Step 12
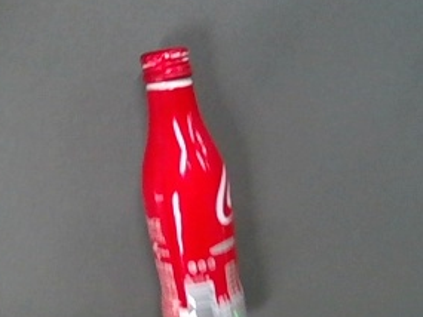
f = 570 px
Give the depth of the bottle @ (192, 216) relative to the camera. 30.2 cm
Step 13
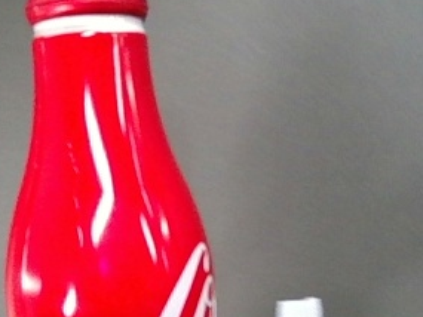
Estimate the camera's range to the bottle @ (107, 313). 10.7 cm
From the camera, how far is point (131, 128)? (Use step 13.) 11.7 cm
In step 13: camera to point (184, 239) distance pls 11.8 cm
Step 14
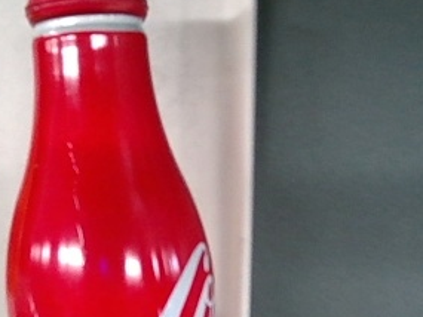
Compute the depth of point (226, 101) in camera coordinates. 20.4 cm
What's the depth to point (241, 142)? 20.4 cm
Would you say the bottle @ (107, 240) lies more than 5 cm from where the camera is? yes
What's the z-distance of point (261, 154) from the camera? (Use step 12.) 36.6 cm
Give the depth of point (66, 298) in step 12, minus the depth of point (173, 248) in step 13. 24.7 cm
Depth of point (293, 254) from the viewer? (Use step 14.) 20.9 cm
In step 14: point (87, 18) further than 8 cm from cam yes
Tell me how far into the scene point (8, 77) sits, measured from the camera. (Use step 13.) 25.8 cm
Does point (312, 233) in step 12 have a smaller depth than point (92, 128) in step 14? no
